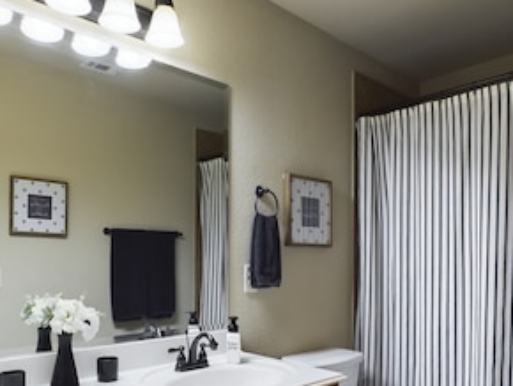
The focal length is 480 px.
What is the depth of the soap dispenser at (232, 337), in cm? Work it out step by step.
Endpoints: (232, 316), (234, 363)
Physical size ≈ 19.1 cm
Size in pixels = sqrt((234 - 232)^2 + (363 - 316)^2) = 47 px
Distance from the camera = focal length * physical size / size in pixels = 480 * 19.1 / 47 = 195.1 cm
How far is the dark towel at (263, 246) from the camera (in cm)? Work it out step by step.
Endpoints: (265, 214), (265, 289)
Physical size ≈ 34.3 cm
Size in pixels = 289 - 214 = 75 px
Distance from the camera = focal length * physical size / size in pixels = 480 * 34.3 / 75 = 219.5 cm
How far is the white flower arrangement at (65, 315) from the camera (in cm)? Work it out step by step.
Endpoints: (22, 308), (100, 325)
Physical size ≈ 25.2 cm
Size in pixels = sqrt((100 - 22)^2 + (325 - 308)^2) = 80 px
Distance from the camera = focal length * physical size / size in pixels = 480 * 25.2 / 80 = 151.2 cm
